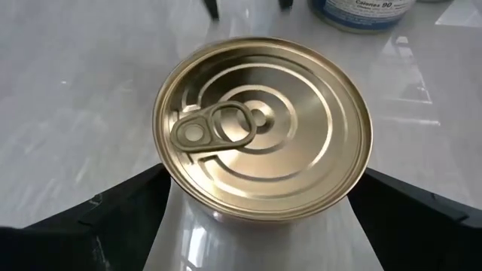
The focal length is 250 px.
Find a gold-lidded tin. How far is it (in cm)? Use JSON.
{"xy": [273, 178], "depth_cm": 9.0}
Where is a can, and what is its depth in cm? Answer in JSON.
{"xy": [357, 16], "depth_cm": 18.3}
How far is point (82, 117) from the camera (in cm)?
15.1
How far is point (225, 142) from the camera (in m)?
0.092
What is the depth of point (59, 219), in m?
0.060
